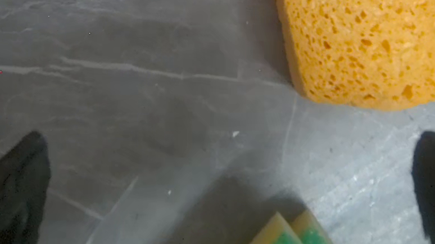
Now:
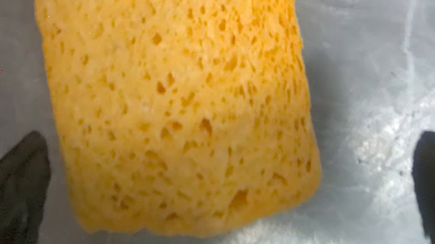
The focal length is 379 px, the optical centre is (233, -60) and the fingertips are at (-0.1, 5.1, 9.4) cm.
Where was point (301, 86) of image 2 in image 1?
out of view
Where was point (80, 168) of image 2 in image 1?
[308, 64]
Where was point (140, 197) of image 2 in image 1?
[347, 83]
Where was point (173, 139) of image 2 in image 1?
[366, 50]
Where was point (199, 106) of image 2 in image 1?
[381, 32]
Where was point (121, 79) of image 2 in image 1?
[332, 12]
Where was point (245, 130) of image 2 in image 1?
[410, 50]
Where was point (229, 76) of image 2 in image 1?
[398, 16]
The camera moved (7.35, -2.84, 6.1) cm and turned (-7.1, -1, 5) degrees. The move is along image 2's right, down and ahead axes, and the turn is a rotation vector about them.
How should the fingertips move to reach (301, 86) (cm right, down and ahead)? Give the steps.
In image 1: out of view, so can't triangulate
Depth ≈ 9.5 cm
Right of the camera ≈ 1.7 cm
Down from the camera ≈ 3.5 cm
Offset = (right, down, depth) - fingertips = (1.7, 3.5, 9.5) - (-0.1, 5.1, 9.4) = (1.8, -1.6, 0.1) cm
Between the fingers? maybe
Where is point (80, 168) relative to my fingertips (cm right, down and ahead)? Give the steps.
In image 1: (308, 64)
Lens distortion: small
Corrected for the turn = (308, 64) rotated by (7.1, 1, -5) degrees = (321, 7)
Parallax in x = 321 - 80 = 241 px
Pixels from centre = 321 - 233 = 88 px
Depth = (focal length · move right - pixels from centre · move ahead) / parallax = (379 · 7.35 - 88 · 6.1) / 241 = (2785.65 - 536.8) / 241 = 2248.85 / 241 = 9.3 cm
Right of the camera ≈ -3.8 cm
Down from the camera ≈ 5.3 cm
Offset = (right, down, depth) - fingertips = (-3.8, 5.3, 9.3) - (-0.1, 5.1, 9.4) = (-3.7, 0.2, -0.1) cm
Between the fingers? maybe
